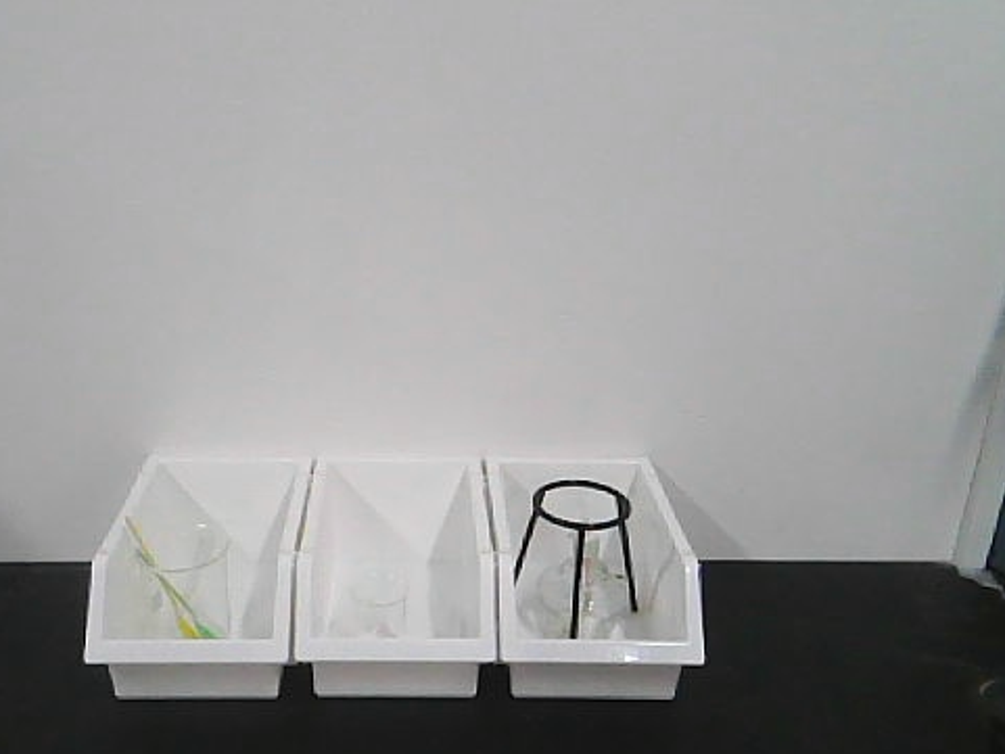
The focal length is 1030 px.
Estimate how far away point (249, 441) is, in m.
0.961
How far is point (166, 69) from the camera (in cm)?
82.9
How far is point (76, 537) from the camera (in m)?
1.006
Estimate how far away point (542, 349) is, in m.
0.923
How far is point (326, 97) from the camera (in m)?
0.833
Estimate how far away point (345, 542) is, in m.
0.991
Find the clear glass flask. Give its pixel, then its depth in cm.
(604, 587), 90.0 cm
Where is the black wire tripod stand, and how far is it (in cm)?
(613, 523), 97.0 cm
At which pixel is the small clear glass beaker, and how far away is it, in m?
(381, 598), 0.931 m
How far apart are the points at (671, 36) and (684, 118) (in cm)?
6.4
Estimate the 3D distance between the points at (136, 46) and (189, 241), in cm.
15.7
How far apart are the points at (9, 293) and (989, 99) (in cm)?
84.3
